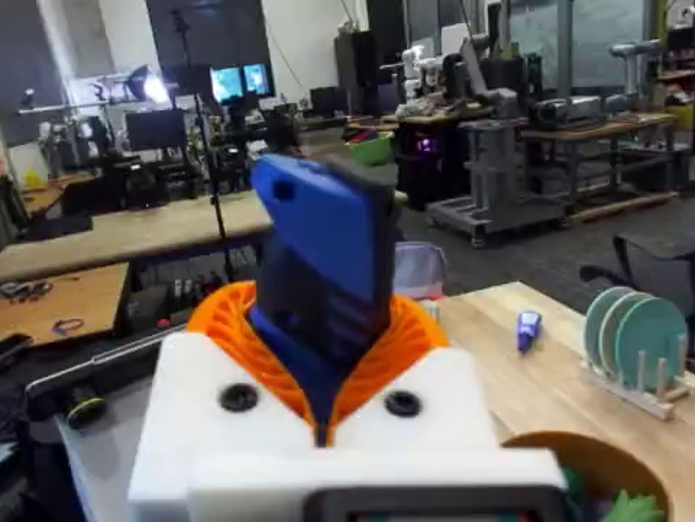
Pixel (426, 174) lies at roughly 4.6 meters from the camera.
The depth of pixel (178, 221) is 2.5 meters.
The distance from pixel (32, 170) to pixel (228, 76) is 2.2 meters.
From the viewpoint, pixel (228, 76) is farther than pixel (32, 170) by approximately 1.0 meters.
The Euclidean distance from pixel (426, 174) to pixel (239, 65) measures 2.4 meters.
Going straight from pixel (178, 221) to pixel (627, 51) covers 3.7 meters.
